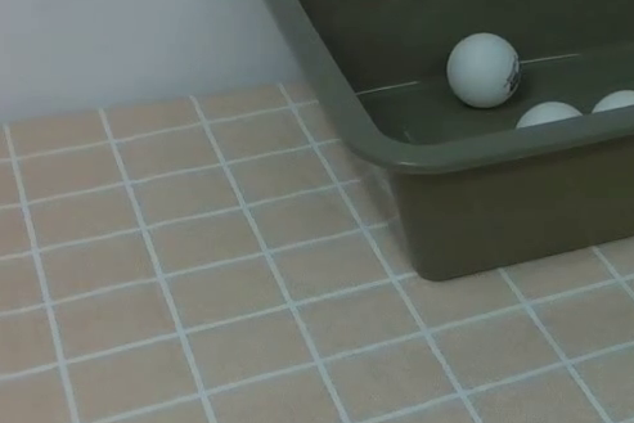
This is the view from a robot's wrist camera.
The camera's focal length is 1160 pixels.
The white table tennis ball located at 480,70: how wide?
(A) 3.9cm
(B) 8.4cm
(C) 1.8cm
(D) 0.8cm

(A) 3.9cm

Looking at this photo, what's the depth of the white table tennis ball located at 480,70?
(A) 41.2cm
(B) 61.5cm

(B) 61.5cm

